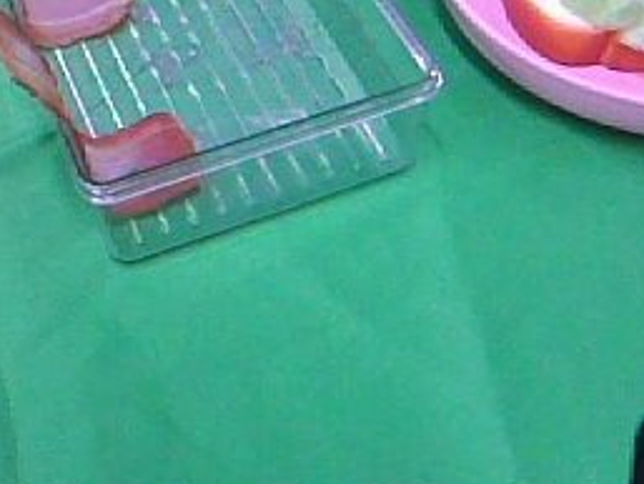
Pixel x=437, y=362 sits 0.418 m from the camera.
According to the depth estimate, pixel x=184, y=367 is 0.416 m from the camera.
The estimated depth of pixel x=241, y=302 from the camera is 0.432 m.
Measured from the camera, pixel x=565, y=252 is 0.446 m away.
